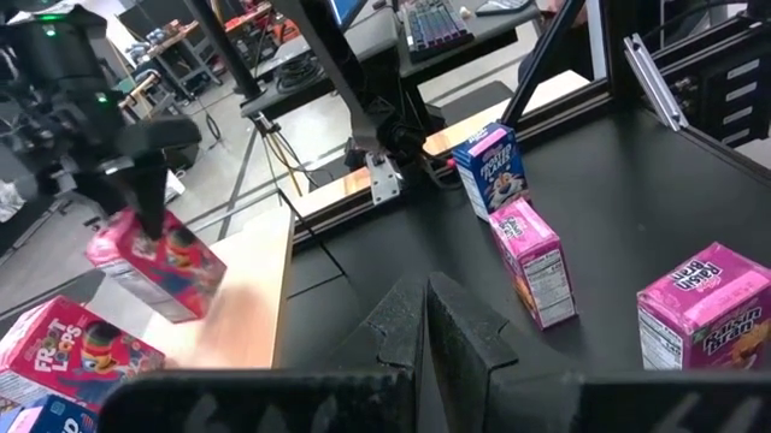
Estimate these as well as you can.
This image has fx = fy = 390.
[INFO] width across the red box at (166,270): 8.1 centimeters
